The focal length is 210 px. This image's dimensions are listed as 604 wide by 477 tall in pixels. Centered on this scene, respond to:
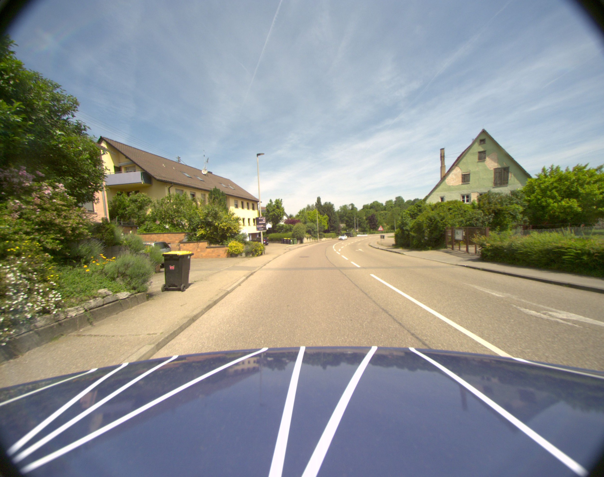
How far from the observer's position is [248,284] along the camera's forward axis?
7.70 metres

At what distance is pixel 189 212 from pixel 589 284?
20116 mm

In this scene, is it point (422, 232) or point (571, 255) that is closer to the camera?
point (571, 255)

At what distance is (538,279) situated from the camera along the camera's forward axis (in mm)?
6794

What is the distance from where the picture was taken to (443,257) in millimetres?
13407

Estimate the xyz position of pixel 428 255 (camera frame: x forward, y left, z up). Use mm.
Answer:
(15194, -8995, -1039)

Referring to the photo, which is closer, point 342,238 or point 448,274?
point 448,274

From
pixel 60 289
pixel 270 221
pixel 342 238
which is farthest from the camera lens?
pixel 342 238

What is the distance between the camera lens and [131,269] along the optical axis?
4605 millimetres

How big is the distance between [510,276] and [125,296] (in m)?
11.5

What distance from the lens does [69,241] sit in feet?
14.6

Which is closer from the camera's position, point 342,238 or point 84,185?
point 84,185

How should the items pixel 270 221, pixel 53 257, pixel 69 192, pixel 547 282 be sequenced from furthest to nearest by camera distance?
pixel 270 221
pixel 547 282
pixel 69 192
pixel 53 257

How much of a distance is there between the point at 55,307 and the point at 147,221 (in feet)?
58.9

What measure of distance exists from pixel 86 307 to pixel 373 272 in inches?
356

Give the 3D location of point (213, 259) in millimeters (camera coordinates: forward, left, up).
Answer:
(15987, 6788, -1419)

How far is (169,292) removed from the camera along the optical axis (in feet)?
18.4

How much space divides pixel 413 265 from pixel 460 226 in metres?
8.80

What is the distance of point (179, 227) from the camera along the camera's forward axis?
60.5 ft

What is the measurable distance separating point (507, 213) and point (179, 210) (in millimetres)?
25572

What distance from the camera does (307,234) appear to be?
4645 cm

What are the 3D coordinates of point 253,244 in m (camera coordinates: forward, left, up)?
(18.41, 4.33, -0.28)

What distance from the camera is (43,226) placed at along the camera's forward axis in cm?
400
